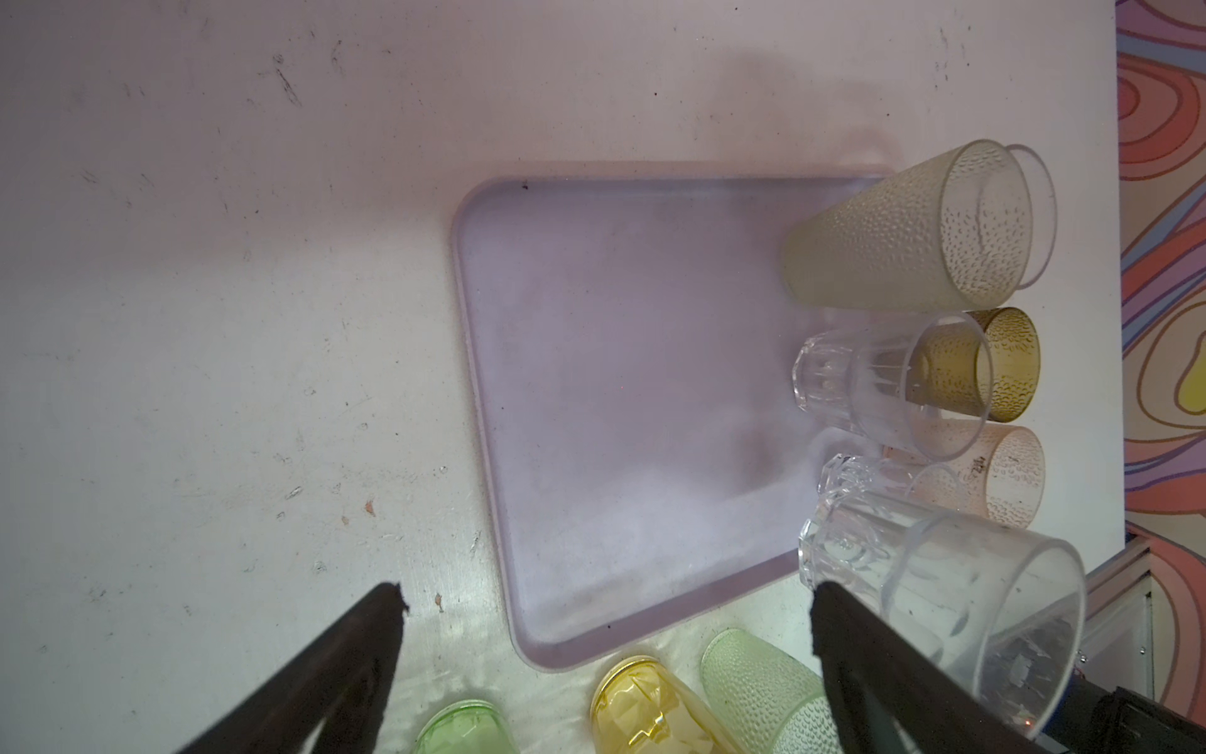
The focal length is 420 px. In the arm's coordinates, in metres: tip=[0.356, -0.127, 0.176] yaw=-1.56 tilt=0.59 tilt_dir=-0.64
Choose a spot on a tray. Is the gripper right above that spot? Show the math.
Tray: pixel (655, 451)
Where the gripper would land: (500, 462)
Error right in the image ≈ 0.099 m
Error up in the image ≈ -0.002 m
Image right, in the arm's axes = (cos(yaw), sin(yaw)) = (cos(-1.56), sin(-1.56)) = (0.011, -1.000)
Image up, in the arm's axes = (-sin(yaw), cos(yaw)) = (1.000, 0.011)
Move = error right · image right + error up · image up = 0.099 · (0.011, -1.000) + (-0.002) · (1.000, 0.011) = (-0.001, -0.099) m
Goal = tip + move = (0.356, -0.127) + (-0.001, -0.099) = (0.355, -0.226) m
Distance to move = √((-0.001)² + (-0.099)²) = 0.099 m
Lined up (within 0.02 m)? 0.099 ≥ 0.02, so no
